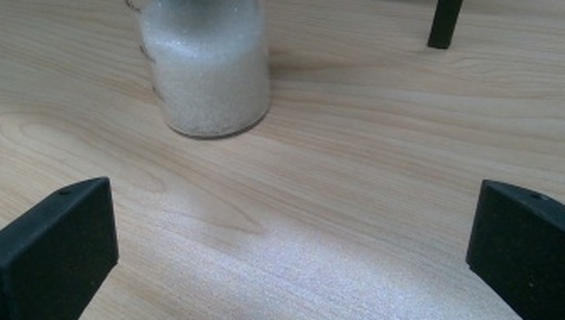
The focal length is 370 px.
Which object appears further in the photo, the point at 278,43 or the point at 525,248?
the point at 278,43

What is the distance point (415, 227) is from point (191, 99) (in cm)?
13.6

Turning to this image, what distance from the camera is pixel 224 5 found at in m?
0.178

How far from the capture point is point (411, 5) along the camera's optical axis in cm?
34.6

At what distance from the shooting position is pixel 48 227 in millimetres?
63

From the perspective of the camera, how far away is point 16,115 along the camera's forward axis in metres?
0.250

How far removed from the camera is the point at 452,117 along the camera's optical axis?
0.772 ft

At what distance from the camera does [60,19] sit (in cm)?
36.1

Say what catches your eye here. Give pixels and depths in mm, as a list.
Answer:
- jar (205, 53): 189 mm

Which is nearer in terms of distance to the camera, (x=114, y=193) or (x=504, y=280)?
(x=504, y=280)

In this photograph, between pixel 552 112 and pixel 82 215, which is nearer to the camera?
pixel 82 215

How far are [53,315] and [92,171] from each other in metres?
0.165

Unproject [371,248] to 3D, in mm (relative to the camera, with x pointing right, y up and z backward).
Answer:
(41, -41, -173)

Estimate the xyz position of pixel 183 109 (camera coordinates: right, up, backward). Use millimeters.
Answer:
(-58, 30, -213)

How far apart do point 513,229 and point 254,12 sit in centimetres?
15.7

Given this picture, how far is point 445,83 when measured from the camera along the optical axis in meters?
0.261

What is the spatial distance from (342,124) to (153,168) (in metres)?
0.119

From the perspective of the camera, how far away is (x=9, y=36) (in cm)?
33.9
